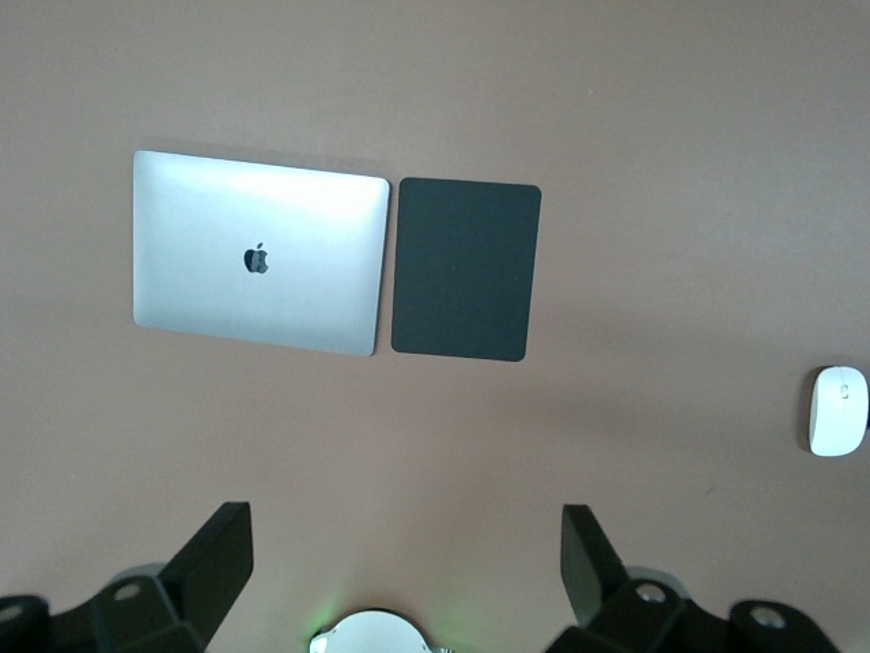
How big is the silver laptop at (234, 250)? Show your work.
True span ≈ 30.5 cm
Opposite edges: (134, 239), (381, 268)
Span in pixels = sqrt((381 - 134)^2 + (268 - 239)^2) = 249 px
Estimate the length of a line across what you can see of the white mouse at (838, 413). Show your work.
True span ≈ 10.8 cm
Opposite edges: (838, 367), (838, 455)
Span in pixels = 455 - 367 = 88 px
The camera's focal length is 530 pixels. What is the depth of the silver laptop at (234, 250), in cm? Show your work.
Depth = focal length * true span / span in pixels = 530 * 30.5 / 249 = 64.9 cm
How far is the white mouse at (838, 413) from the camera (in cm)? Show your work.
Depth = focal length * true span / span in pixels = 530 * 10.8 / 88 = 65.0 cm
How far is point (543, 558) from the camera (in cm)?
69.5
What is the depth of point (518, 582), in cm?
70.5
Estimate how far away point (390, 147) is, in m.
0.603
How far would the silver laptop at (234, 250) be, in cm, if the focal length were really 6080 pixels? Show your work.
Depth = focal length * true span / span in pixels = 6080 * 30.5 / 249 = 744.7 cm
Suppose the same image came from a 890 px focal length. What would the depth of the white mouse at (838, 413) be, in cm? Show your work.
Depth = focal length * true span / span in pixels = 890 * 10.8 / 88 = 109.2 cm
